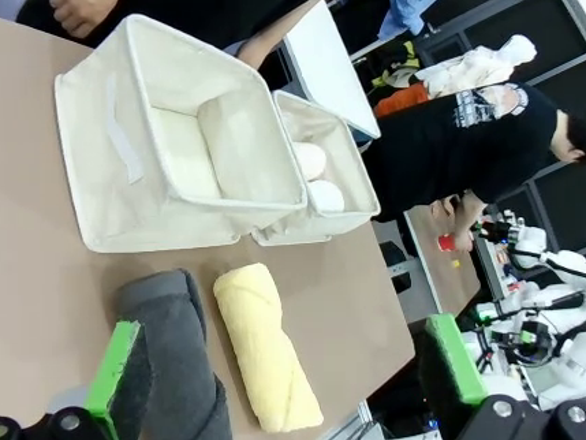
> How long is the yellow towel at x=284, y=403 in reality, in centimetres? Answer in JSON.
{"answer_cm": 21.2}
